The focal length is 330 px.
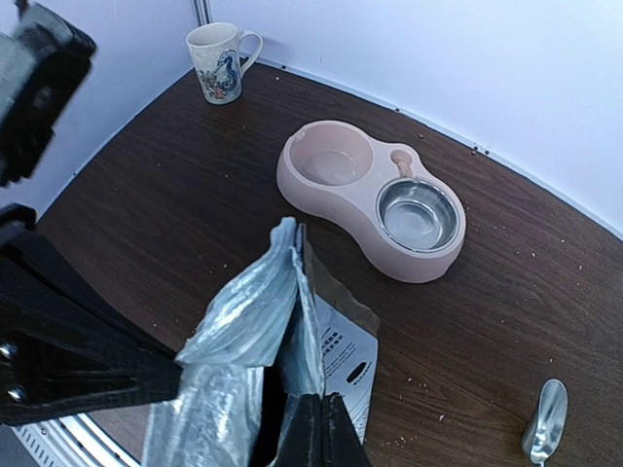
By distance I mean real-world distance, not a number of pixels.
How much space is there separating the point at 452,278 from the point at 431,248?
0.183 feet

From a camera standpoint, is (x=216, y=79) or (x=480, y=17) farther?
(x=216, y=79)

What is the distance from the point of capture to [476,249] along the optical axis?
460 mm

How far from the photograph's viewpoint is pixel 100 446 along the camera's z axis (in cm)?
30.1

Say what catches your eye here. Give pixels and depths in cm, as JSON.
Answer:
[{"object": "pink double bowl", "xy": [350, 222], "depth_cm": 44.9}]

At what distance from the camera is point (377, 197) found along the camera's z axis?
1.430 ft

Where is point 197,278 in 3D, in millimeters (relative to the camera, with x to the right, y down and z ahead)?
(-160, 64, 423)

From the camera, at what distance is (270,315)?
0.104 metres

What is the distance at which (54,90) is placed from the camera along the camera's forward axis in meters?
0.072

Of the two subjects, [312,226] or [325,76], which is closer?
[312,226]

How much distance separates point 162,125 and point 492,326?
0.653 metres

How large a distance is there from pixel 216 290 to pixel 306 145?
0.256m

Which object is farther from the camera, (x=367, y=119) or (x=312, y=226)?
(x=367, y=119)

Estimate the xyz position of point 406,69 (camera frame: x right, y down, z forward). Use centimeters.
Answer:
(16.7, -30.0, 54.7)

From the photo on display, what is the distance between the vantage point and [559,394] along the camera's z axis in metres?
0.299

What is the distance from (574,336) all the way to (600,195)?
0.298m

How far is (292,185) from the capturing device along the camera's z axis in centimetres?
45.8

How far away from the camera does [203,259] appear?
1.433 ft
